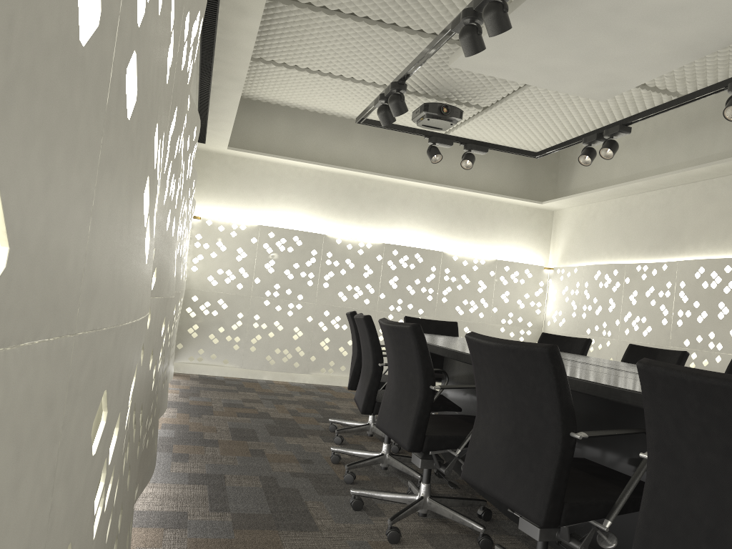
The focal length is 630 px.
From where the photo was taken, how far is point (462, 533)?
7.70ft

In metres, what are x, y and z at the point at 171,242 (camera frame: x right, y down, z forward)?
(-0.49, -0.08, 1.62)

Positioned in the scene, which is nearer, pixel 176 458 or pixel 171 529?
pixel 171 529

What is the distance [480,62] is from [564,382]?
2.29 m

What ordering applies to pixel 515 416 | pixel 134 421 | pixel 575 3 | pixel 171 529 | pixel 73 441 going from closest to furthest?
pixel 73 441
pixel 134 421
pixel 515 416
pixel 171 529
pixel 575 3

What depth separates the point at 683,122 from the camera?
5.03 metres

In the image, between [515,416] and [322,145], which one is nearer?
[515,416]

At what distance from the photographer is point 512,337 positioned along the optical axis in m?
6.42

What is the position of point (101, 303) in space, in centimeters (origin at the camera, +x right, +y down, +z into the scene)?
(-19, 2, 45)

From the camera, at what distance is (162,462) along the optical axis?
2817 mm

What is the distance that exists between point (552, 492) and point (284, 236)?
4.49 meters

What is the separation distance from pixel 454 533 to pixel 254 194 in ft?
13.6

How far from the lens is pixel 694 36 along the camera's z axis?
111 inches

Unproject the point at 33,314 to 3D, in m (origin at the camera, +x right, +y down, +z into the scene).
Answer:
(-0.17, 0.02, 0.32)

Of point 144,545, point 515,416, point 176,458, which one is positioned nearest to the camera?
point 515,416

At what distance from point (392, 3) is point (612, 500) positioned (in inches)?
114

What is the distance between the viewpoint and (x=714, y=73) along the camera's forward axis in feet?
13.0

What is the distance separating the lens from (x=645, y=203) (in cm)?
534

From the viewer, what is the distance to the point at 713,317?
4417mm

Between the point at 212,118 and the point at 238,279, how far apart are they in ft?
5.20

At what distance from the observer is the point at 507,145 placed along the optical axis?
6.11m

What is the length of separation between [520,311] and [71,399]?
6.29 m

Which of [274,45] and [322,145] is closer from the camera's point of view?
[274,45]
